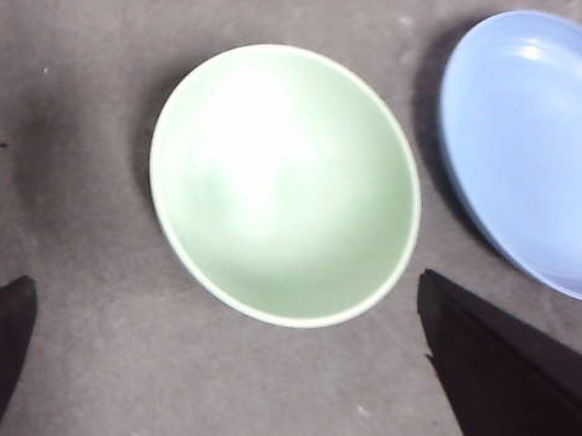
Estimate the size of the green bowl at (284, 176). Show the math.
True size ≈ 13.9 cm
Edges: (285, 47), (285, 325)
Apparent size = 325 - 47 = 278 px
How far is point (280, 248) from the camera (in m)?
0.30
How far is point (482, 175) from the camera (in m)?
0.36
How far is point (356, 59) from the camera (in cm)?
36.5
